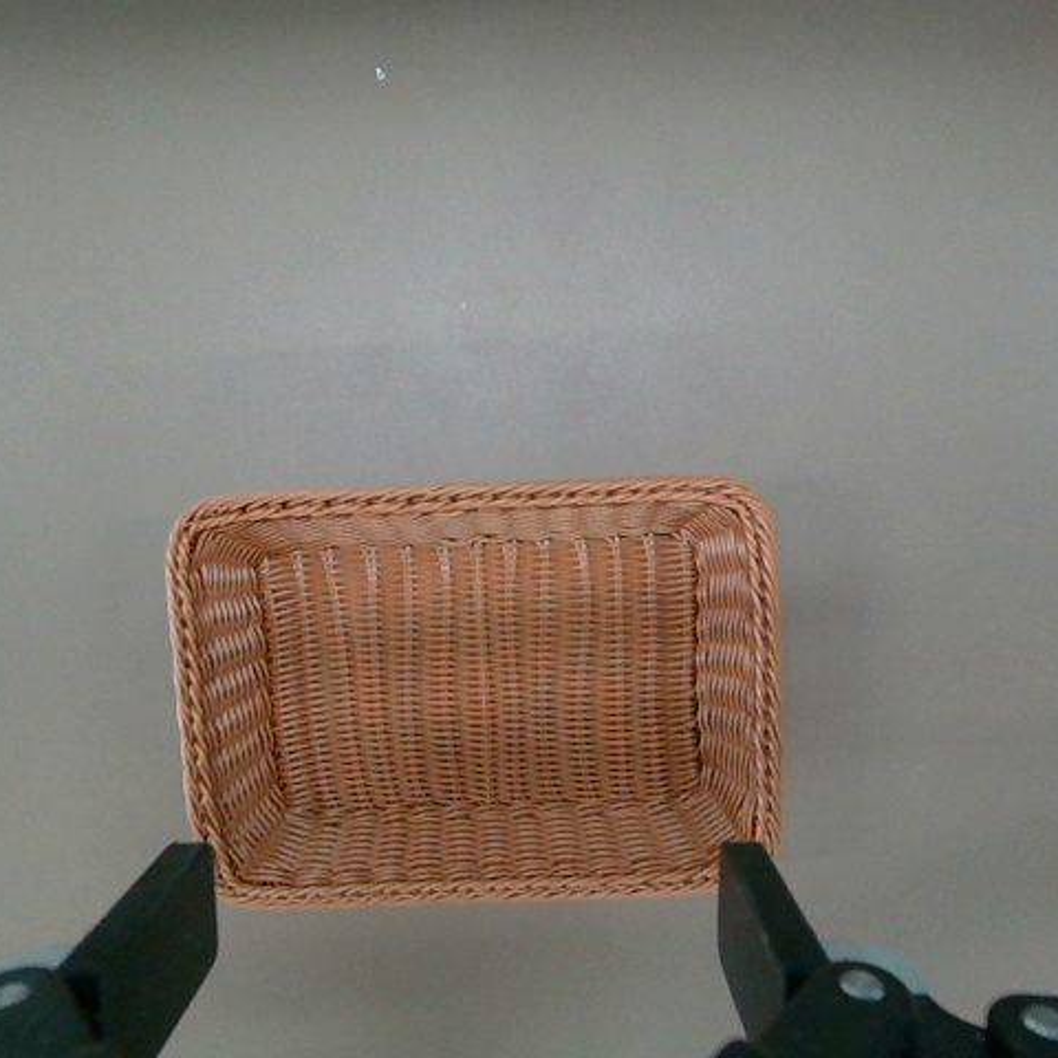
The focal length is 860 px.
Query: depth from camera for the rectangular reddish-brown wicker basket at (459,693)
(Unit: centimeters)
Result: 54.6 centimeters
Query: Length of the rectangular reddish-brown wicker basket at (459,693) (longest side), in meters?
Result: 0.340 meters
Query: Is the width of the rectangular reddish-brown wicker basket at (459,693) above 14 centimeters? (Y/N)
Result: Y
